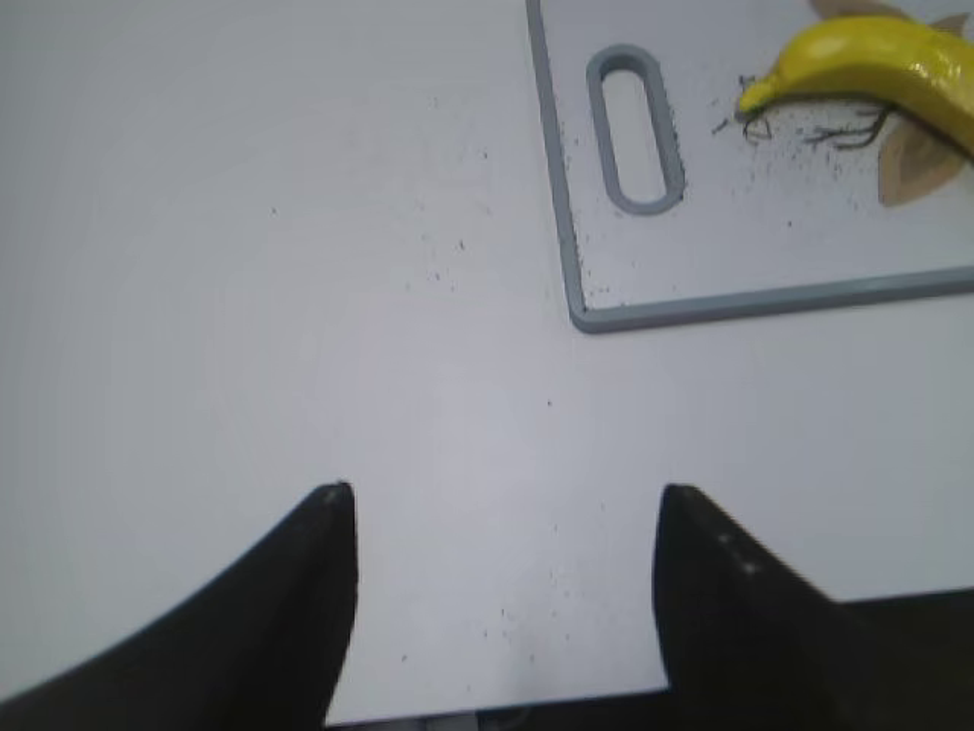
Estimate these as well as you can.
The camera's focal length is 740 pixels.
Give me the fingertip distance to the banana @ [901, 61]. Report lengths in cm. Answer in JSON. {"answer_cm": 35.8}
